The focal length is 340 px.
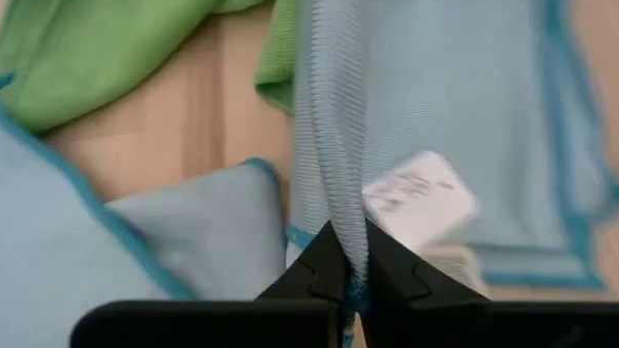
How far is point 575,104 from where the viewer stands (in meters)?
0.162

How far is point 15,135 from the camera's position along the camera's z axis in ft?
0.573

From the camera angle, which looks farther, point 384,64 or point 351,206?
point 384,64

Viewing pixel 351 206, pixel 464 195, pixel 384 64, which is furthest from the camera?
pixel 384 64

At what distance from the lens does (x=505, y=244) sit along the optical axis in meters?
0.147

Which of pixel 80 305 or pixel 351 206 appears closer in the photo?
pixel 351 206

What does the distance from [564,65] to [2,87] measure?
0.992 ft

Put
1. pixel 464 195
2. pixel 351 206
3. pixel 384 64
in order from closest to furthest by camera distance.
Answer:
1. pixel 351 206
2. pixel 464 195
3. pixel 384 64

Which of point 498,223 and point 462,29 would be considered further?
point 462,29

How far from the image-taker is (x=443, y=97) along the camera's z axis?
166mm

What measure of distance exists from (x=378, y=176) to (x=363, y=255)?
0.260ft

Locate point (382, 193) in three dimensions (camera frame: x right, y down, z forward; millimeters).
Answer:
(33, 9, 152)

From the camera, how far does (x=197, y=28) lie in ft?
0.643

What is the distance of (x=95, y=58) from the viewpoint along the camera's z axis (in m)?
0.183

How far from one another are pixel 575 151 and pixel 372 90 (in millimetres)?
101

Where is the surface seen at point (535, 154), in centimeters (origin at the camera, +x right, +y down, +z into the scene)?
(10.8, -0.9, 15.8)

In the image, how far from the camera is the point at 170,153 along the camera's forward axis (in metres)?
0.181

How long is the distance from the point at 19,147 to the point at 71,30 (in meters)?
0.069

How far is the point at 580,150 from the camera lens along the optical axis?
0.514 ft

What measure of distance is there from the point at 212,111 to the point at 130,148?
0.163ft

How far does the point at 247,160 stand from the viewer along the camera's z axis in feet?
0.529

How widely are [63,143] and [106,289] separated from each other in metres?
0.089

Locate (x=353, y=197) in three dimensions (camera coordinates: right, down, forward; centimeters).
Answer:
(1.1, 0.6, 8.6)
